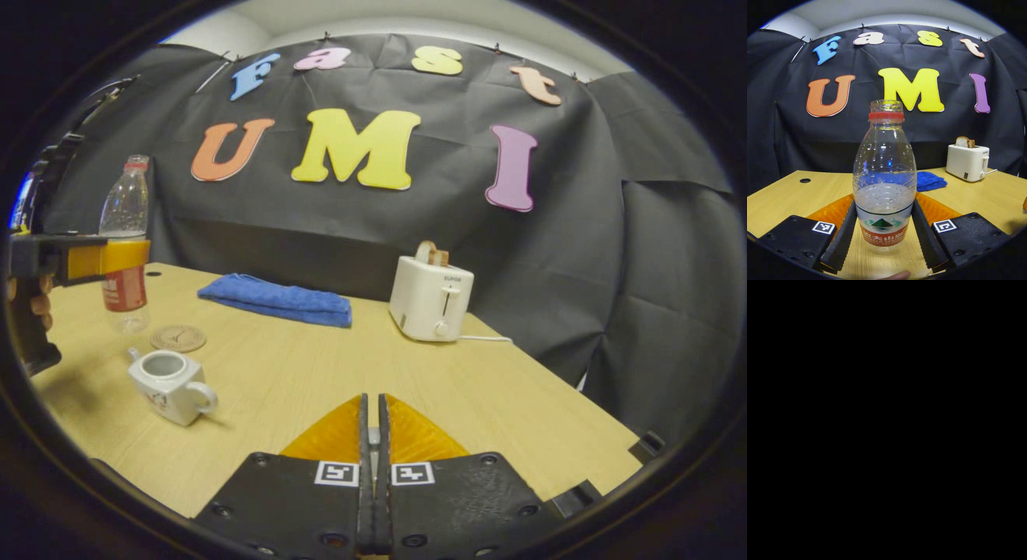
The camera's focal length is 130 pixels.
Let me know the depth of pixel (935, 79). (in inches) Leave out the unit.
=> 22.8
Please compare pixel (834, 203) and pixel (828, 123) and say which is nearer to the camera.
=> pixel (834, 203)
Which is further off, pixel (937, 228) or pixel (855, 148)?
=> pixel (855, 148)
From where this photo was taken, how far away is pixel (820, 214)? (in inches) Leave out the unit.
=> 3.1
